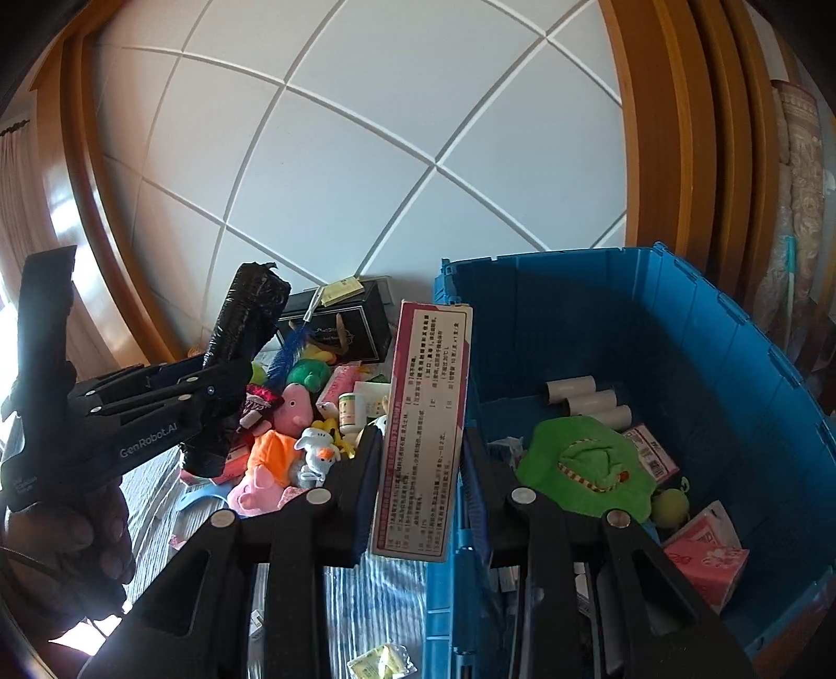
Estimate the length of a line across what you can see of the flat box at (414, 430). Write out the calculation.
Real span ≈ 2.7 cm
Edge pixels: (387, 427), (462, 436)
Apparent span = √((462 − 387)² + (436 − 427)²) = 76 px
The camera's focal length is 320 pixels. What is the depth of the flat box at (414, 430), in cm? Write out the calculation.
Distance = focal length × real span ÷ apparent span = 320 × 2.7 ÷ 76 = 11.4 cm
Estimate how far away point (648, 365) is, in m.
0.478
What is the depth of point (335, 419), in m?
0.579
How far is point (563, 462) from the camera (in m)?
0.371
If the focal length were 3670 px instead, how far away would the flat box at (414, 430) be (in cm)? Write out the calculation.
Distance = focal length × real span ÷ apparent span = 3670 × 2.7 ÷ 76 = 130.4 cm
